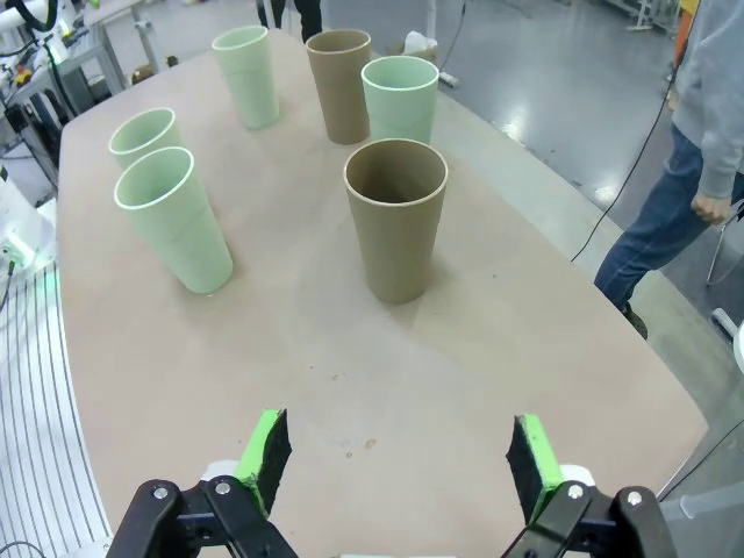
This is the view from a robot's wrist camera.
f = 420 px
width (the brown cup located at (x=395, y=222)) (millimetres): 76
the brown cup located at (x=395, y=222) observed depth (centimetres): 33
